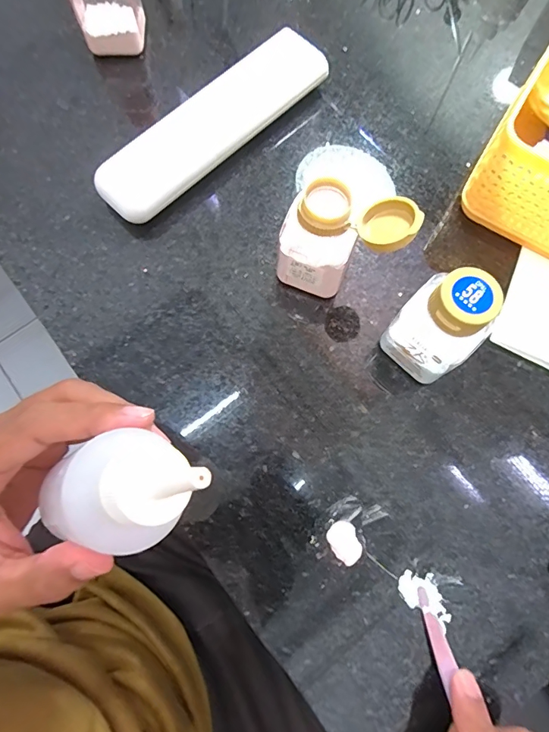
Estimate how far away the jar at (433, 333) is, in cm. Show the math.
Endpoints: (400, 367), (492, 276)
Real span ≈ 7.0 cm
Span in pixels = √((492 - 400)² + (367 - 276)²) = 129 px
Focal length ≈ 430 px
Distance = focal length · real span / span in pixels = 430 · 7.0 / 129 = 23.3 cm
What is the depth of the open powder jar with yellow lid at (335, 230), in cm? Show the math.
Endpoints: (291, 204), (415, 237)
Real span ≈ 7.2 cm
Span in pixels = √((415 - 291)² + (237 - 204)²) = 128 px
Distance = focal length · real span / span in pixels = 430 · 7.2 / 128 = 24.2 cm
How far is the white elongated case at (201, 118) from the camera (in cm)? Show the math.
Endpoints: (109, 206), (311, 43)
Real span ≈ 17.8 cm
Span in pixels = √((311 - 109)² + (206 - 43)²) = 260 px
Distance = focal length · real span / span in pixels = 430 · 17.8 / 260 = 29.4 cm
